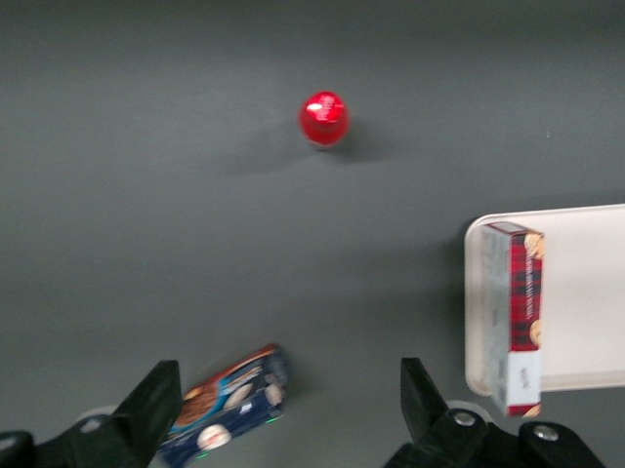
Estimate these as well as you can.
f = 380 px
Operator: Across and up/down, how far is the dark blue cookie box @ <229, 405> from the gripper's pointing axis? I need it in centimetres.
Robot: It's 9.3 cm to the left and 20.5 cm down in the gripper's frame.
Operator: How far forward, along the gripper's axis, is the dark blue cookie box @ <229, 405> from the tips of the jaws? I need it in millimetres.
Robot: Close to 280 mm.
